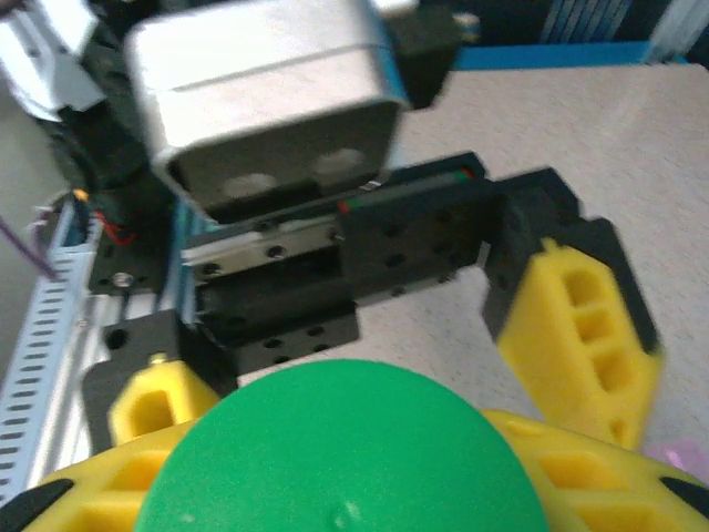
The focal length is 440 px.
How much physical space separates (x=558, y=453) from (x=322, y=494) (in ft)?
0.129

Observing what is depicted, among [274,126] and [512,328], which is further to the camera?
[512,328]

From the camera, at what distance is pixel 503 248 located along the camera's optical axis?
0.139 meters

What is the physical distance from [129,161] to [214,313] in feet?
0.907

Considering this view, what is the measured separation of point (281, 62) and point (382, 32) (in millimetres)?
18

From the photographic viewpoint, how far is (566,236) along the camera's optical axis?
0.121 m

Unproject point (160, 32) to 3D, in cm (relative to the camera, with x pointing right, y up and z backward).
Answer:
(-3.1, 3.7, -6.7)

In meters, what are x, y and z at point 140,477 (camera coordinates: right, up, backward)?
(-0.033, -0.031, -0.065)

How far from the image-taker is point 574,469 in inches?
2.51

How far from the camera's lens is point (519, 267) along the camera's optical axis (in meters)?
0.131

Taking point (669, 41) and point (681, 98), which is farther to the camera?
point (669, 41)

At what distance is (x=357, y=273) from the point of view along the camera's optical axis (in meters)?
0.142

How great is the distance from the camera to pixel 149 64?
0.066m

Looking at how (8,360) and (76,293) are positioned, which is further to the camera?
(76,293)

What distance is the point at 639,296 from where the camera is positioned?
0.117m

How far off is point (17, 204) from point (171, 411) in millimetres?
484

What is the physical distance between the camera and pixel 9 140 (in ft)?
1.701

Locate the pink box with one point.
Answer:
(682, 452)
